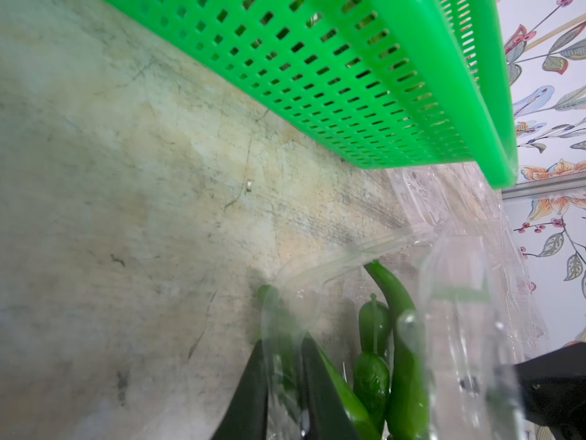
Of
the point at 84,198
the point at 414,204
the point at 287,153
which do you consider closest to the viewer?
the point at 84,198

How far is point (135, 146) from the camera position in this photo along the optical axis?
0.330 ft

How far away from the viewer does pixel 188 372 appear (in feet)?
0.343

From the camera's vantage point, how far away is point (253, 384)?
2.80 inches

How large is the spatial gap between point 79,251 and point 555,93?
0.687 meters

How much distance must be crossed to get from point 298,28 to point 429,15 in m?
0.045

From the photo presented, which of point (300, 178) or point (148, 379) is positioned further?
point (300, 178)

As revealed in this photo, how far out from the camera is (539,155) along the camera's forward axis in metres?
0.608

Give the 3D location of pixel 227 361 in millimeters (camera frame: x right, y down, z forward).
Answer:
(-31, 62, 116)

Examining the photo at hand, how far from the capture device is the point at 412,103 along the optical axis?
0.113 m

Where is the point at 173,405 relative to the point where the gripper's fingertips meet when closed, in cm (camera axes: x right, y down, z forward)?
(-4.6, 2.2, 0.3)

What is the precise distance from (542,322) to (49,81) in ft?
3.167

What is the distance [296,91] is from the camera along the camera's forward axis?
4.80 inches

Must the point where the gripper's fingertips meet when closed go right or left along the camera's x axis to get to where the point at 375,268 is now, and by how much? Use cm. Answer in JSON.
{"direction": "right", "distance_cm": 5.4}

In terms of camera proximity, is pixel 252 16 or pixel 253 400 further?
pixel 252 16

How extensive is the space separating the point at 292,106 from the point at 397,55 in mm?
60

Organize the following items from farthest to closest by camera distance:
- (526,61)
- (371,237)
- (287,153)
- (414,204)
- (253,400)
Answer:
(526,61) > (414,204) > (371,237) > (287,153) > (253,400)

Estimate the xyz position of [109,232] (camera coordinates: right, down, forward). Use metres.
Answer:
(-0.069, 0.004, 0.092)

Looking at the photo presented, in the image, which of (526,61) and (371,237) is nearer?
(371,237)

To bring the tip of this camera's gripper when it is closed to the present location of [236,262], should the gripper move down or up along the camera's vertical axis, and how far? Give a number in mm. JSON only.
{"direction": "up", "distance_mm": 28}

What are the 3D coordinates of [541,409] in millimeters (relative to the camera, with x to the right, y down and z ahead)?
(154, 110, 160)

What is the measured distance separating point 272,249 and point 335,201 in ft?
0.228

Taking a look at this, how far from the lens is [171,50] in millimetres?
116

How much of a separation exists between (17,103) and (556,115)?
74.8 centimetres

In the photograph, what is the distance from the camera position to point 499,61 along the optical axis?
18.5 centimetres

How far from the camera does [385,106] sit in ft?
0.390

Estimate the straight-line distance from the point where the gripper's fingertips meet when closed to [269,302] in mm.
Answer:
40
